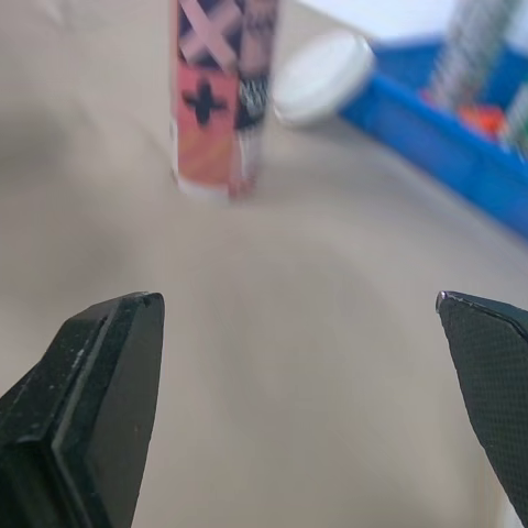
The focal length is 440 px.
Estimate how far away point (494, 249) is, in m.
0.314
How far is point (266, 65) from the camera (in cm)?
27.8
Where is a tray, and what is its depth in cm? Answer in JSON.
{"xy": [476, 165], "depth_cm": 33.3}
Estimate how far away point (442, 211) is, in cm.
34.0
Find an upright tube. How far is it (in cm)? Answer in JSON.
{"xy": [226, 95], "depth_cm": 27.1}
